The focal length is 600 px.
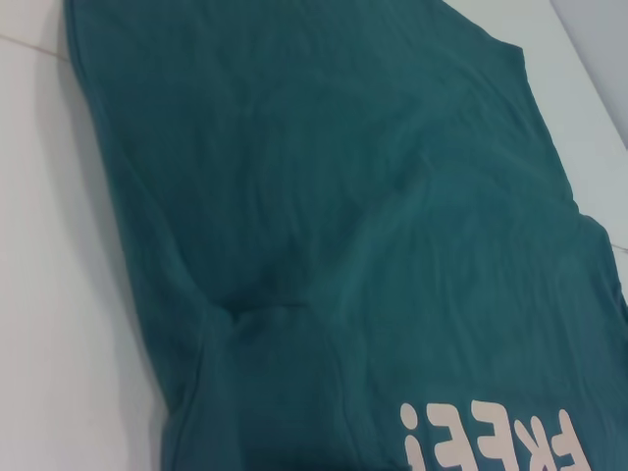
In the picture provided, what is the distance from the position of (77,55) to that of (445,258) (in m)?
0.258

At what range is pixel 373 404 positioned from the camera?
0.299 m

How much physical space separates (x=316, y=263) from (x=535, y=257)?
0.814 feet

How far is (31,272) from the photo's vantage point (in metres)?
0.228

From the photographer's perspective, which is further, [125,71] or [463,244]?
[463,244]

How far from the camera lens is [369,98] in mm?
449

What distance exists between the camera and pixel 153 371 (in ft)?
0.787

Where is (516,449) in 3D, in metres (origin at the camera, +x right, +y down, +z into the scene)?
(0.124, 0.125, 0.357)

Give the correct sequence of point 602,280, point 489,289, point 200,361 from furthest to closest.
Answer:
1. point 602,280
2. point 489,289
3. point 200,361

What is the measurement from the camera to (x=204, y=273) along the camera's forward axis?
0.273 m

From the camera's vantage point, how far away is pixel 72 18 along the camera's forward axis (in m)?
0.301

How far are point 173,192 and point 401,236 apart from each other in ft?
0.537

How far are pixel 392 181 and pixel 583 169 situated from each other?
369 millimetres

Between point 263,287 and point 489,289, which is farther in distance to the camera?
point 489,289

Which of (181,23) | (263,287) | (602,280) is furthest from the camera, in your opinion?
(602,280)

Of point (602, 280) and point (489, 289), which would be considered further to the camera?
point (602, 280)

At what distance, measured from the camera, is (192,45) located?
1.143 ft

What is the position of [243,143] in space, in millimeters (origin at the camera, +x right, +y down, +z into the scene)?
(-36, -54, 335)

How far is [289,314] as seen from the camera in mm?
279

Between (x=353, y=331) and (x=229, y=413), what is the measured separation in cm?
9.7

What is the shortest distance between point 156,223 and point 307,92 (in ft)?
0.576

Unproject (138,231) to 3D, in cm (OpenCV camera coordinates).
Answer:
(-7.3, -0.4, 26.0)

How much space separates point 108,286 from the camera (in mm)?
245
